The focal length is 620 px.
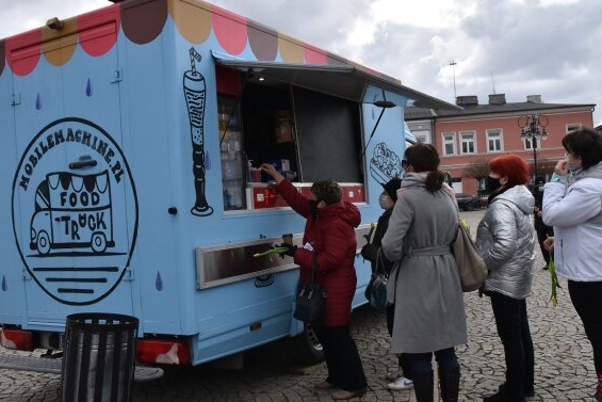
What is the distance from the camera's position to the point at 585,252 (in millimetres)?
3757

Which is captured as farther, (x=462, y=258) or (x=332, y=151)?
(x=332, y=151)

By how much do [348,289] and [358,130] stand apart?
6.92 ft

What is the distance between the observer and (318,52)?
5616 mm

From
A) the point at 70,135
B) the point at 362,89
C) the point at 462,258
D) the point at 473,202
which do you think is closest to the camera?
the point at 462,258

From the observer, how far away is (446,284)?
3.67 meters

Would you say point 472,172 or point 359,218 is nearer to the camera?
point 359,218

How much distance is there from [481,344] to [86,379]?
3841mm

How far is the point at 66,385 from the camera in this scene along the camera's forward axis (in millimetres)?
3597

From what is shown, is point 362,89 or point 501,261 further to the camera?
point 362,89

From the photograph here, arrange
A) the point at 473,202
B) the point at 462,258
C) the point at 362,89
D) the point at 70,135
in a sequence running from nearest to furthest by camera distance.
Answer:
the point at 462,258 < the point at 70,135 < the point at 362,89 < the point at 473,202

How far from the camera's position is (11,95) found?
15.6 feet

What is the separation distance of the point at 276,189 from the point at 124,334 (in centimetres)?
170

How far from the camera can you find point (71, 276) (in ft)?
14.7

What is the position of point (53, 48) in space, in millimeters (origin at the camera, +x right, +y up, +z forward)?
(-1751, 1081, 4529)

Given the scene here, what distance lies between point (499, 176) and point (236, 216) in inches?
72.8

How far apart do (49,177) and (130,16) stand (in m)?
1.31

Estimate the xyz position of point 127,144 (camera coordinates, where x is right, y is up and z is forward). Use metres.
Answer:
(-1.14, 0.37, 4.15)

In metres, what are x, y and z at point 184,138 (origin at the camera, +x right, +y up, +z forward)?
(-0.74, 0.40, 4.01)

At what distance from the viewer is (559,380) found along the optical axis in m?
4.70

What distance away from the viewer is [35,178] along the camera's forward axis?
15.2 feet

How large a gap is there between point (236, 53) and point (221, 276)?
160 cm

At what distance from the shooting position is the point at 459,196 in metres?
42.4
